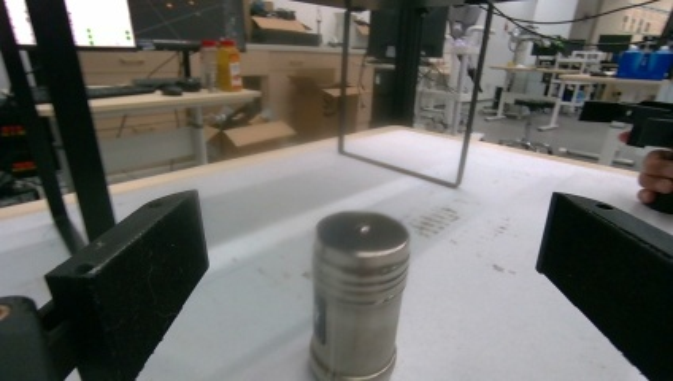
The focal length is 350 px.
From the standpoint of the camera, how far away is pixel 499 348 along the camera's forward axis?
0.625ft

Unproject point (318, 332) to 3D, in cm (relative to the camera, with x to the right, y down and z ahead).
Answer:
(-0.9, 6.4, 15.6)

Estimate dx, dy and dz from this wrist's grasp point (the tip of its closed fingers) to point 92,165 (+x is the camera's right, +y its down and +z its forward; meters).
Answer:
(-0.112, -0.018, 0.030)

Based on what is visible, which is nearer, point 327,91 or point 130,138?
point 130,138

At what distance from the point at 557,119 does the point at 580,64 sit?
3.971 ft

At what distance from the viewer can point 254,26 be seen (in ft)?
9.059

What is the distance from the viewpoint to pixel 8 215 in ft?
1.014

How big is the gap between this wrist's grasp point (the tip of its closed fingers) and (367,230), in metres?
0.034

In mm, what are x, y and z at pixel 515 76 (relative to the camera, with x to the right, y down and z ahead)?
(2452, -1572, 4721)

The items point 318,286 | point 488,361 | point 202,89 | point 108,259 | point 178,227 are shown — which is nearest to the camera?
point 108,259

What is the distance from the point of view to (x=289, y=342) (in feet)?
0.622

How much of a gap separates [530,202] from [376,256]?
32.7cm

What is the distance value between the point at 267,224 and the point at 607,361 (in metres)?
0.255

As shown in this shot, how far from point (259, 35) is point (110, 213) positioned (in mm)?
2935

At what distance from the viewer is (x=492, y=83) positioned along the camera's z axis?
472.7 centimetres

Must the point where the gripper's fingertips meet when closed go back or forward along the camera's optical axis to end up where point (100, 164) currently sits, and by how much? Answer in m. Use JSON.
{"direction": "forward", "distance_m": 0.032}

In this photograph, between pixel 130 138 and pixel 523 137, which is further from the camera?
pixel 523 137

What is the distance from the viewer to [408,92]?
150.5 centimetres

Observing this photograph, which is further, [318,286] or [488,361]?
[488,361]

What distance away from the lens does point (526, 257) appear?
0.279 meters

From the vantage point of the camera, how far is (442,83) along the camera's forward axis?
2.879 meters

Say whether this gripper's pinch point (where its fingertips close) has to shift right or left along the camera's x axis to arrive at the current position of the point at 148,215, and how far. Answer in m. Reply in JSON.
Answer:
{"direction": "left", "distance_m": 0.050}

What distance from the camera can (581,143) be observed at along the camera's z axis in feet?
11.453

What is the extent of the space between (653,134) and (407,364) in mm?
331

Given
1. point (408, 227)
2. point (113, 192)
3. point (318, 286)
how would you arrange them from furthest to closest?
point (113, 192) > point (408, 227) > point (318, 286)

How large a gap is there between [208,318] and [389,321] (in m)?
0.116

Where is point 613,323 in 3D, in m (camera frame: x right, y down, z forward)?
(0.056, 0.027, 0.069)
